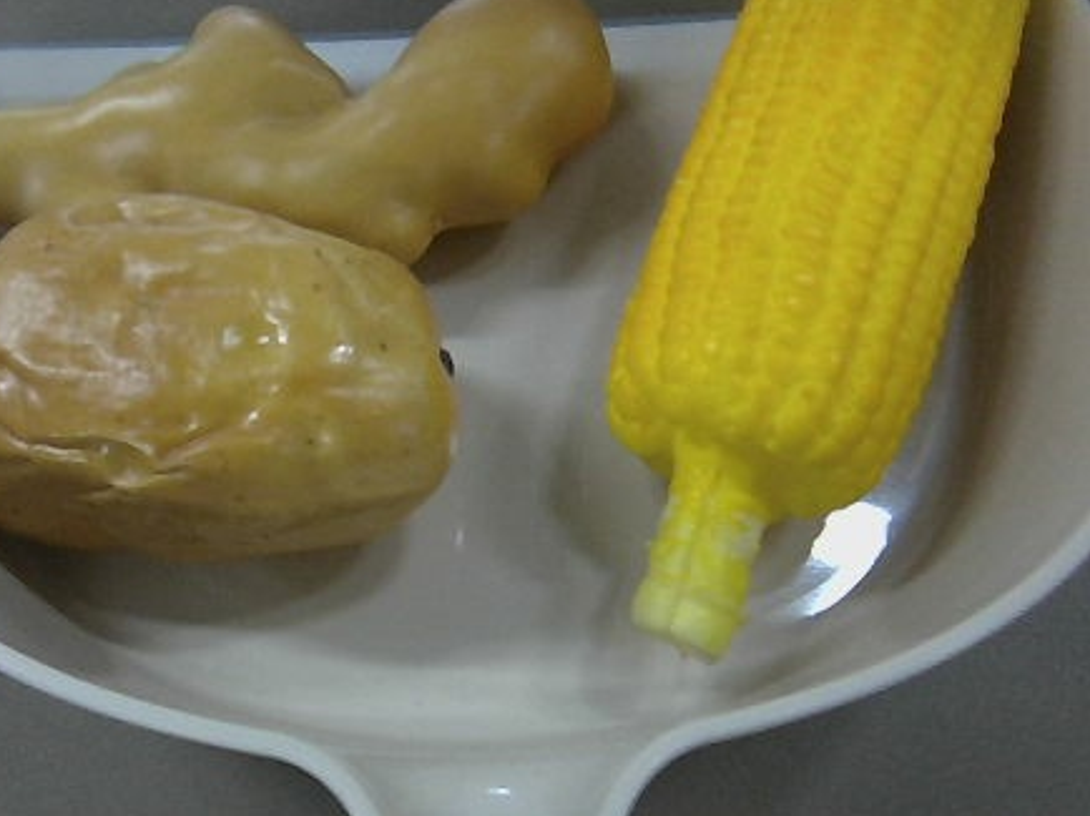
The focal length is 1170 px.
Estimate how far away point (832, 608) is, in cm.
20.6
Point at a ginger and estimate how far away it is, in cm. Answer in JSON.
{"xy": [501, 86], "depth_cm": 20.7}
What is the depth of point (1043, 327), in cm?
19.7
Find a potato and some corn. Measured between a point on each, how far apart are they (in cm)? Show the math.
Potato: at (167, 375), depth ≈ 18.0 cm
Corn: at (814, 232), depth ≈ 18.7 cm
Gap across the image ≈ 10.5 cm
Depth gap = 18.7 - 18.0 = 0.7 cm
Distance = sqrt(gap across the image^2 + depth gap^2) = sqrt(10.5^2 + 0.7^2) = 10.5 cm
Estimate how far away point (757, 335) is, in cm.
18.4
